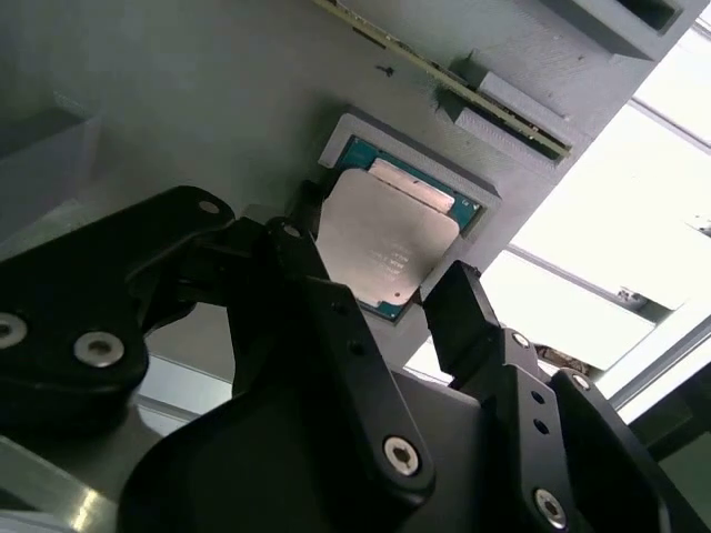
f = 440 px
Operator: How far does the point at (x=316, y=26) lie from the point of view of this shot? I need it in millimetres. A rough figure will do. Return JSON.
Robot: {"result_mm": 125}
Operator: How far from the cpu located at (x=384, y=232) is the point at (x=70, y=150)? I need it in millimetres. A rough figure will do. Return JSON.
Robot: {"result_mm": 102}
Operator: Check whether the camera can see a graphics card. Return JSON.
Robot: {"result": false}
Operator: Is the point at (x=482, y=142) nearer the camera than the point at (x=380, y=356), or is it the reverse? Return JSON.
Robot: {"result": "point at (x=380, y=356)"}
